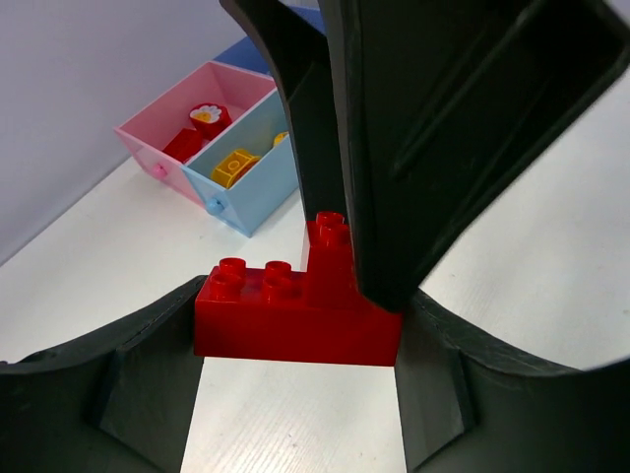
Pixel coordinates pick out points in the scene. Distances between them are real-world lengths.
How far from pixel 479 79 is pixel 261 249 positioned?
34.1 cm

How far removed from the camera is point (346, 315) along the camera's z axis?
0.376 ft

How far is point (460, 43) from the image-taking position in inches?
3.10

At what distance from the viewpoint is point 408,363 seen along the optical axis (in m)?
0.112

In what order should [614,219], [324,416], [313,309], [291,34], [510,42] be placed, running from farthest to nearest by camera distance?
[614,219] > [324,416] > [291,34] > [313,309] > [510,42]

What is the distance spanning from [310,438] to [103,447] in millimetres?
243

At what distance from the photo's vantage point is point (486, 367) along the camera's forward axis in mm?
66

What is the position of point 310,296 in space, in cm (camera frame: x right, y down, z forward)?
(0.0, 1.6, 11.3)

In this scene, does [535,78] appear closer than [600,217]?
Yes

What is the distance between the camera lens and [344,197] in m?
0.166

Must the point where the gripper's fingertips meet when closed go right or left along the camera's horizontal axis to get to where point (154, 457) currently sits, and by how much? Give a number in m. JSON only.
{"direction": "left", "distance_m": 0.034}

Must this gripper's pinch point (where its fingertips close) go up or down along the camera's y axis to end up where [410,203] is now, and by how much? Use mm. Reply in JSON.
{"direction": "up", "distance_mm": 26}

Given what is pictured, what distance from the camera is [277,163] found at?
0.401 m

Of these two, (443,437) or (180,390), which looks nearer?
(443,437)

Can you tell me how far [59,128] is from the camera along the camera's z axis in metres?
0.508

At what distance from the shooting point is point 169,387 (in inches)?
4.14

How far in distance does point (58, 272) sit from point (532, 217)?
20.39 inches

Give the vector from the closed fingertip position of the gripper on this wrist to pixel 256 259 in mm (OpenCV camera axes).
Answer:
(-51, 1, 250)

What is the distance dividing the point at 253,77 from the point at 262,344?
0.448 meters

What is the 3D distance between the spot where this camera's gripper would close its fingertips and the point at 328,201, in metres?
0.040

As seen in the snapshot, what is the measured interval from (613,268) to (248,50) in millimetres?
531

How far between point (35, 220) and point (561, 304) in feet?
2.052

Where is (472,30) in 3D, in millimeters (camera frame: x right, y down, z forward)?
(33, -44, 78)

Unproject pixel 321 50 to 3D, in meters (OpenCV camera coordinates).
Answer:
(0.004, -0.078, 0.156)

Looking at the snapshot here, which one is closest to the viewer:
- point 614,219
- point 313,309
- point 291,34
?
point 313,309

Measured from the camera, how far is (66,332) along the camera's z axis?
15.45 inches

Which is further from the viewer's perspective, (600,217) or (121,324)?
(600,217)
